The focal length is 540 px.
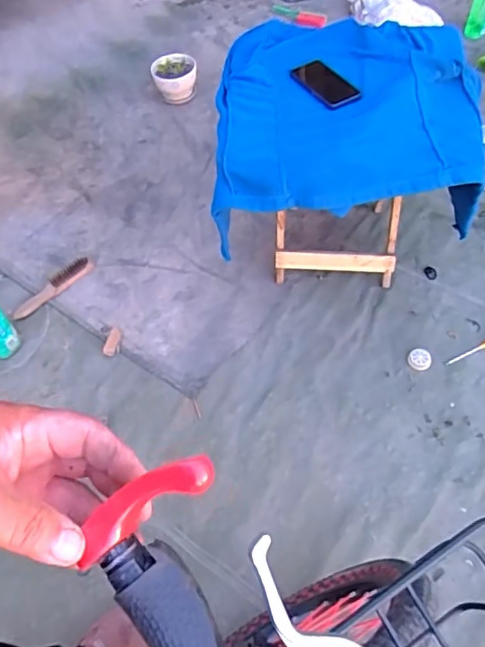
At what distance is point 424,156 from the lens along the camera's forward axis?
936 millimetres

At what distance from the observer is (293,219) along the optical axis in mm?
1550

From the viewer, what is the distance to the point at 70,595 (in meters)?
1.087

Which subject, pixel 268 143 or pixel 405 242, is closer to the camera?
pixel 268 143

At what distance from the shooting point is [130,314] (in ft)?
4.763

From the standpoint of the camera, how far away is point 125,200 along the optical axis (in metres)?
1.690

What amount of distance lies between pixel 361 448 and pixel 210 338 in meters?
0.458

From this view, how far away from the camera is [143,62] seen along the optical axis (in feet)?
6.709

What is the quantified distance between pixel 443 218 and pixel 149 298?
83.6 cm

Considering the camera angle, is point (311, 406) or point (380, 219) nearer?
point (311, 406)

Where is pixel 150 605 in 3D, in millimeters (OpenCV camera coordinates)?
(-45, 137, 270)

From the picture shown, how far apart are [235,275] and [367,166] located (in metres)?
0.612

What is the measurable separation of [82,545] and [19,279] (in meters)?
1.452

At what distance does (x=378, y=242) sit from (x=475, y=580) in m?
0.830

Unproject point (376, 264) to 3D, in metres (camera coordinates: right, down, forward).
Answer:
(0.334, -0.147, 1.345)

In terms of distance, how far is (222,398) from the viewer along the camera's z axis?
1301 mm

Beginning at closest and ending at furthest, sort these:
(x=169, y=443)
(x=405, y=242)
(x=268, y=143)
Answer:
(x=268, y=143), (x=169, y=443), (x=405, y=242)

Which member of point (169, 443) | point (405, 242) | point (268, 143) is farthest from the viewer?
point (405, 242)

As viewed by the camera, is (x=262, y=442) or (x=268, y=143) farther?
(x=262, y=442)

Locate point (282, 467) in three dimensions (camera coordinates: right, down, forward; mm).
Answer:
(86, 315, 1205)

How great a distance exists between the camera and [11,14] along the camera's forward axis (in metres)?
2.183

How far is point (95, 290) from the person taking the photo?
1.526 meters

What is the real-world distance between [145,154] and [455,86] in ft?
3.474
